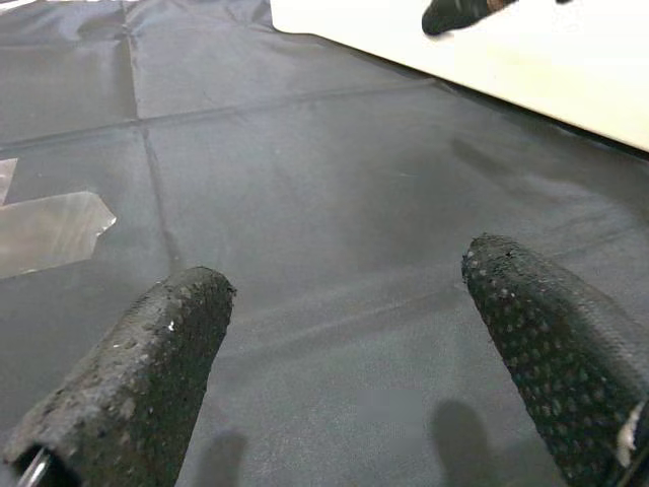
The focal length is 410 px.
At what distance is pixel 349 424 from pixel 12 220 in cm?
20.7

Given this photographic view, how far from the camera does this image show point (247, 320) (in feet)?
0.580

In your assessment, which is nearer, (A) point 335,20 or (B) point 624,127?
(B) point 624,127

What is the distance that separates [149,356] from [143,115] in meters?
0.287

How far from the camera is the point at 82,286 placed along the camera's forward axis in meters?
0.190

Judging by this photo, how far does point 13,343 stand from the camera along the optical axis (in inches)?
6.59

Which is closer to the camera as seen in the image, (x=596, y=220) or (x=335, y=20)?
(x=596, y=220)

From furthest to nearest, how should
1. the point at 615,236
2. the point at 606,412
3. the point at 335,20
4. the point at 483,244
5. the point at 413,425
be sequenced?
the point at 335,20, the point at 615,236, the point at 413,425, the point at 483,244, the point at 606,412

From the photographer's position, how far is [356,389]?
0.156 m

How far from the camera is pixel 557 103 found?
292 millimetres

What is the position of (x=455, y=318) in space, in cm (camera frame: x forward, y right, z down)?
(18.0, 5.5, 3.2)

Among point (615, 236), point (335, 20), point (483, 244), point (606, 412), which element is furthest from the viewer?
point (335, 20)

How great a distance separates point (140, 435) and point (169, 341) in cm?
1.5

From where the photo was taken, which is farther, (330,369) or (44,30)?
(44,30)

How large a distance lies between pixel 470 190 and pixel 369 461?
16.6cm

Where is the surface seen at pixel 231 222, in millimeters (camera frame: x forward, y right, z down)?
(221, -53, -12)

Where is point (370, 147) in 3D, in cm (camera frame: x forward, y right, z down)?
(27.7, 2.7, -6.5)

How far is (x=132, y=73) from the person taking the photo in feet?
1.159

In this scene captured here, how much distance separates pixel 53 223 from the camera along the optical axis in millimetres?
219

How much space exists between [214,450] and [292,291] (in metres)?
0.073

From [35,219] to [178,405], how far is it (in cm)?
20.4

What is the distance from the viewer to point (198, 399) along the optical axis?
8.0cm

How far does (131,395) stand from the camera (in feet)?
0.195
